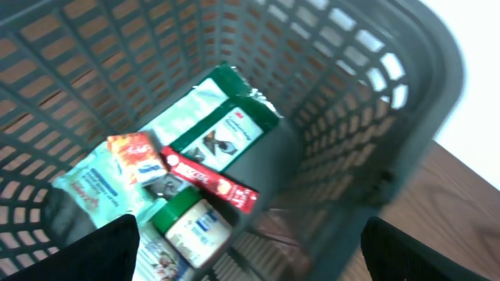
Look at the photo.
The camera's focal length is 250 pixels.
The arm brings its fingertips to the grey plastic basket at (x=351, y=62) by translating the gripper 10.9 cm right, 2.8 cm up and 21.3 cm forward.
